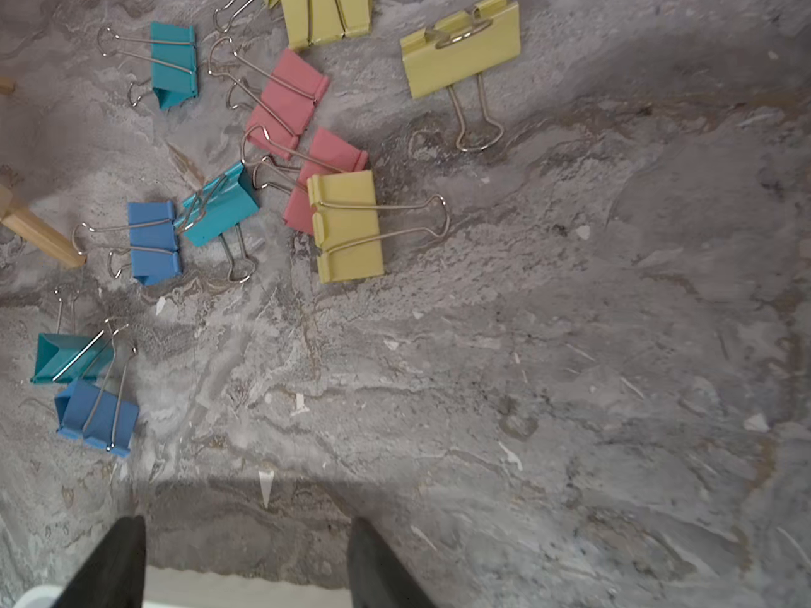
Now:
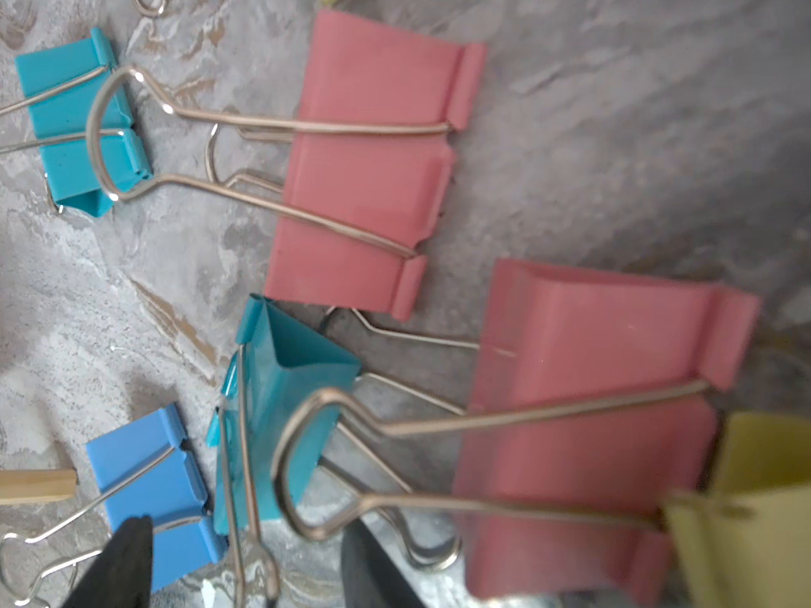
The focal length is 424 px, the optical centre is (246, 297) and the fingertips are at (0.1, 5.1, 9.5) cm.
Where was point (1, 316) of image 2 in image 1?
[57, 162]
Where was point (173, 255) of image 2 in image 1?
[196, 135]
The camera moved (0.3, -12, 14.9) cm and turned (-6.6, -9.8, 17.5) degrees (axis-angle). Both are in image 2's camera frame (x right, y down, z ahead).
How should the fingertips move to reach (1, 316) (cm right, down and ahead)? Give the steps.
Same point in image 1: (57, 162)
Lens distortion: small, but non-square pixels can throw off triangulation
Estimated depth ~ 24.0 cm
Right of the camera = (x - centre x) * depth / focal length = (1 - 246) * 24.0 / 424 = -13.9 cm
Down from the camera = (y - centre y) * depth / focal length = (316 - 297) * 24.0 / 424 = 1.1 cm
From the fingertips = (right, down, depth) - fingertips = (-13.9, 1.1, 24.0) - (0.1, 5.1, 9.5) = (-14.0, -4.0, 14.5) cm
Between the fingers? no
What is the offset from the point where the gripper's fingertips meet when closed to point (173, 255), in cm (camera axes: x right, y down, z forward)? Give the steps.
Same point in image 1: (196, 135)
Lens distortion: small, but non-square pixels can throw off triangulation
Estimated depth ~ 14.2 cm
Right of the camera = (x - centre x) * depth / focal length = (173 - 246) * 14.2 / 424 = -2.4 cm
Down from the camera = (y - centre y) * depth / focal length = (255 - 297) * 14.2 / 424 = -1.4 cm
From the fingertips = (right, down, depth) - fingertips = (-2.4, -1.4, 14.2) - (0.1, 5.1, 9.5) = (-2.5, -6.5, 4.7) cm
Between the fingers? no
